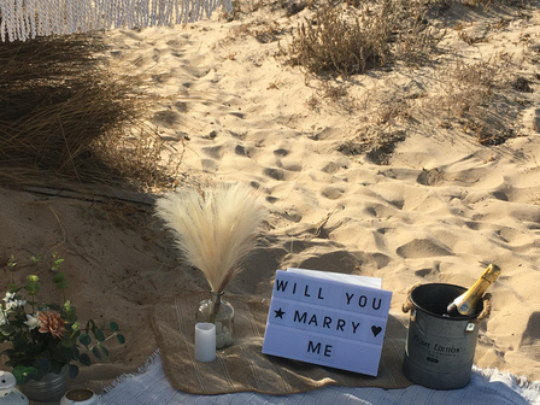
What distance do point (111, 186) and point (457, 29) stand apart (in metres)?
3.51

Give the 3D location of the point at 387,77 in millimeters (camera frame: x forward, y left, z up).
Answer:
(5946, -871, 928)

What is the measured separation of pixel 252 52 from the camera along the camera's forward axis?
6731 millimetres

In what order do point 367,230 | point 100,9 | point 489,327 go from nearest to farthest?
point 100,9 < point 489,327 < point 367,230

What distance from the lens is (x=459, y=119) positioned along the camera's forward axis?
5385mm

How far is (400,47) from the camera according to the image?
6.26m

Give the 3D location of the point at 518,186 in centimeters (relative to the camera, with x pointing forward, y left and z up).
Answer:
(471, -145, 9)

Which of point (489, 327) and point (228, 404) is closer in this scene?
point (228, 404)

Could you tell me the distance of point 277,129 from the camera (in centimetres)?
547

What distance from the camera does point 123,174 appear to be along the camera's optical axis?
4247 millimetres

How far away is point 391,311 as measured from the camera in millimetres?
3531

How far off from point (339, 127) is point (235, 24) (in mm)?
2274

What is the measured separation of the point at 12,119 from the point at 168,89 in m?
2.16

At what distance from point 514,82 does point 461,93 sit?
16.0 inches

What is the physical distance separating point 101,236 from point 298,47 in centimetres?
325

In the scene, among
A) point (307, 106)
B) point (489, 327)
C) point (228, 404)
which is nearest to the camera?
point (228, 404)

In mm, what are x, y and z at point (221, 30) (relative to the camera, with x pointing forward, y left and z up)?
(7225, 452, 1576)

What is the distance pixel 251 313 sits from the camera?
134 inches

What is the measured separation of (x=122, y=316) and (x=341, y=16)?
435 centimetres

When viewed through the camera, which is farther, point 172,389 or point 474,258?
point 474,258

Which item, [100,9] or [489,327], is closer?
[100,9]

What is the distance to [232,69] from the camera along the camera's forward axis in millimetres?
6508

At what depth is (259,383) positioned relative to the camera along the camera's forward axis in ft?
9.43
